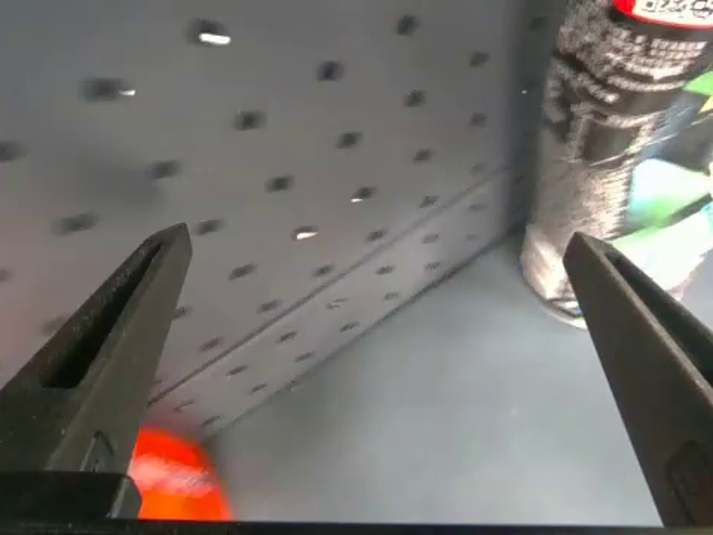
What's the distance from my viewpoint to the spot at (112, 434)? No need to be exact.
Answer:
85 millimetres
Which one is closer up, the spot at (253, 95) or the spot at (97, 459)?
Answer:
the spot at (97, 459)
Tell me how far into the scene the spot at (121, 179) sits, measured from the camera. No need to be exact.
Answer:
119 millimetres
